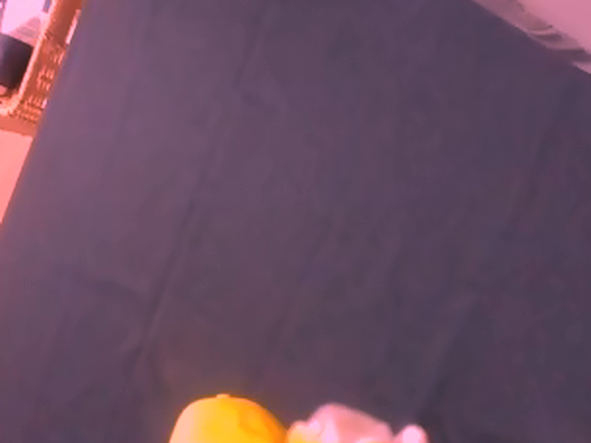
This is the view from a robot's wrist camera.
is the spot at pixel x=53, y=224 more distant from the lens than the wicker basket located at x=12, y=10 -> Nope
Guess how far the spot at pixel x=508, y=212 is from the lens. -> Approximately 17.2 inches
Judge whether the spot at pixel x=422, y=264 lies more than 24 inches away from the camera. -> Nope
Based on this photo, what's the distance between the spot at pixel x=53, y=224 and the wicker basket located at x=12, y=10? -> Approximately 27.9 inches
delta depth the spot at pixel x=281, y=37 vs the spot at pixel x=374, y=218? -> Approximately 3.8 inches
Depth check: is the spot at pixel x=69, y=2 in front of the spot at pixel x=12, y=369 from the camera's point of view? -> Nope
